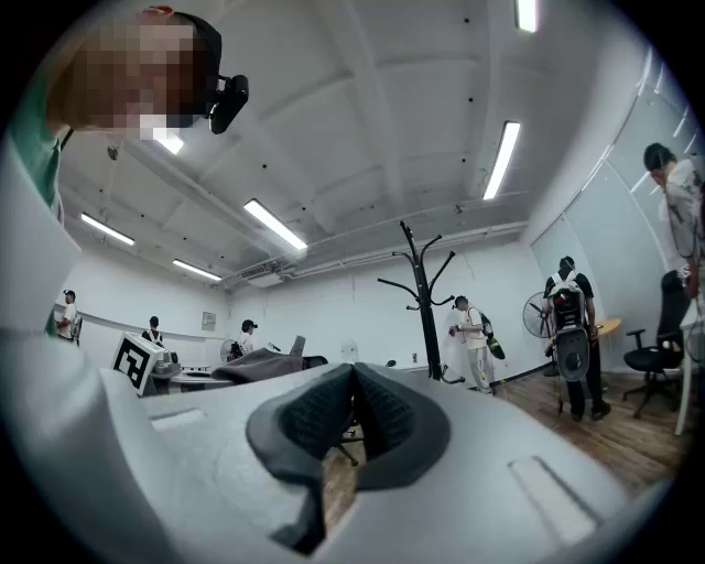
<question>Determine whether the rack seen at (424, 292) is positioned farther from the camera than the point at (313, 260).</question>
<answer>no</answer>
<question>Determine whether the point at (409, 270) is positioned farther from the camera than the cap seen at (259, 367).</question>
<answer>yes</answer>
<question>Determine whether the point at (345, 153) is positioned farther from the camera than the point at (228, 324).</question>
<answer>no</answer>
